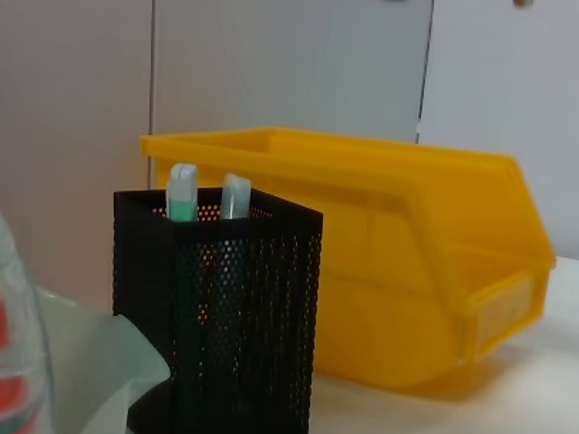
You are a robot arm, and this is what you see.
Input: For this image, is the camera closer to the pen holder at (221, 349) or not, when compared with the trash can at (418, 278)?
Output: yes
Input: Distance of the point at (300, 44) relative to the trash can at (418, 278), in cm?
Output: approximately 31.5 cm
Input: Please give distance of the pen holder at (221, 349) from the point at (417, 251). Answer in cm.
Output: approximately 12.3 cm
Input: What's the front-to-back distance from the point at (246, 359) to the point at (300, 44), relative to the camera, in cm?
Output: approximately 32.6 cm
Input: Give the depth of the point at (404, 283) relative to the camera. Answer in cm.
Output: approximately 44.3 cm
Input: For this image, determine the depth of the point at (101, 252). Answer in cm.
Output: approximately 54.7 cm
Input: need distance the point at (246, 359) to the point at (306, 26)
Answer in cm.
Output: approximately 39.2 cm
